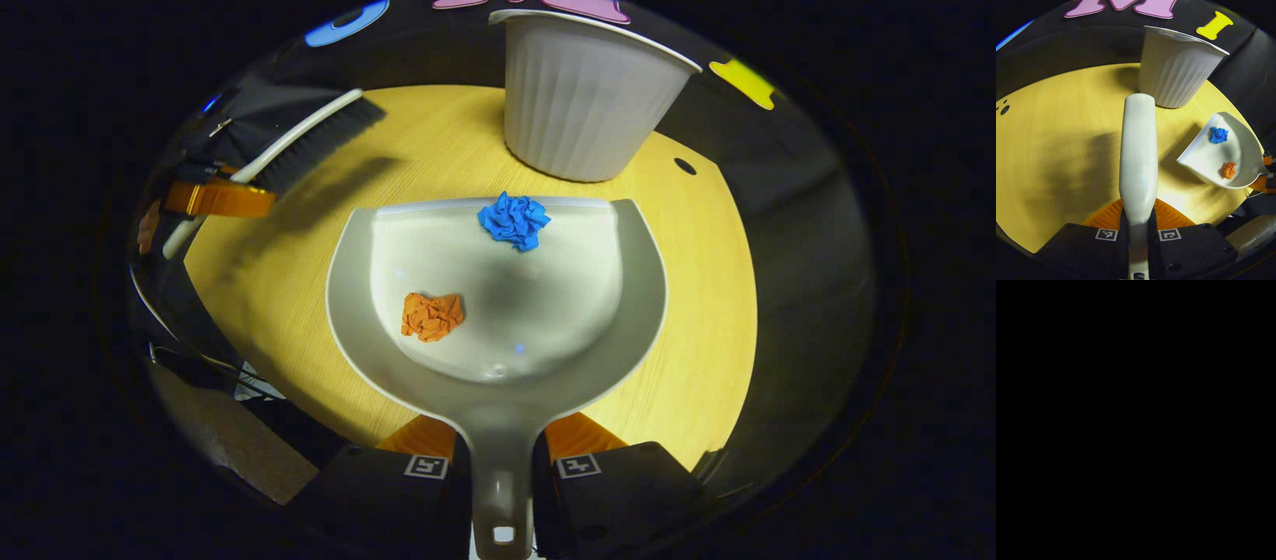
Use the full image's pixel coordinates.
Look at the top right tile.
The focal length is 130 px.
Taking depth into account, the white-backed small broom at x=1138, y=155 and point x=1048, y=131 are 238 mm apart.
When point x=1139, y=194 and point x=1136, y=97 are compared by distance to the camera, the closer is point x=1139, y=194.
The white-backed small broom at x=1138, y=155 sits 101 mm from the camera.
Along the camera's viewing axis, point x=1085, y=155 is 217 mm out.
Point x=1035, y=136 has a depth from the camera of 222 mm.
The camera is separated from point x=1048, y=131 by 228 mm.
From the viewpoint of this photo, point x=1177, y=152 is 241 mm away.
